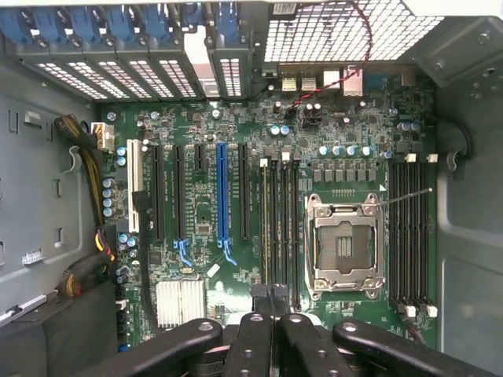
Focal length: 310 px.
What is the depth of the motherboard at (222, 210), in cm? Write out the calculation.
True span ≈ 31.9 cm
Edge pixels: (103, 210), (434, 211)
Apparent span = √((434 − 103)² + (211 − 210)²) = 331 px
Depth = focal length × true span ÷ apparent span = 310 × 31.9 ÷ 331 = 29.9 cm
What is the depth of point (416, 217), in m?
0.297
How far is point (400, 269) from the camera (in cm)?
29.9
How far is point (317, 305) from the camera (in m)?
0.301
